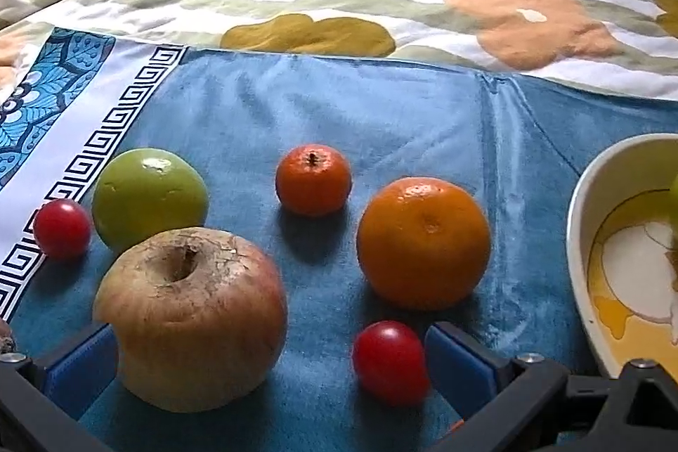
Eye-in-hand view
First claim: the small mandarin at 313,179 is nearer the camera than the wrinkled yellow-red apple at 190,316. Second claim: the wrinkled yellow-red apple at 190,316 is nearer the camera than the small mandarin at 313,179. Which is false, the second claim or the first claim?
Options: the first claim | the second claim

the first claim

Which half, bottom or top, does the wrinkled yellow-red apple at 190,316 occupy after the frame is given a three-quarter turn clockwise?
Options: bottom | top

bottom

When handing tools across in bottom-to-top image order, which of the large orange at 424,242 or the red tomato at 390,360 passes over first?
Options: the large orange | the red tomato

the red tomato

Would a stick that only spans the distance from the camera to the wrinkled yellow-red apple at 190,316 be long enough to touch the small mandarin at 313,179 from the camera?
Options: yes | no

no

To crop the wrinkled yellow-red apple at 190,316 out of the photo while keeping the small mandarin at 313,179, which edge should you trim from: bottom or top?
Options: top | bottom

bottom

Measuring horizontal pixel position from the image's left edge, is the green apple at 150,197 nearer to that edge than the large orange at 424,242?
Options: yes | no

yes

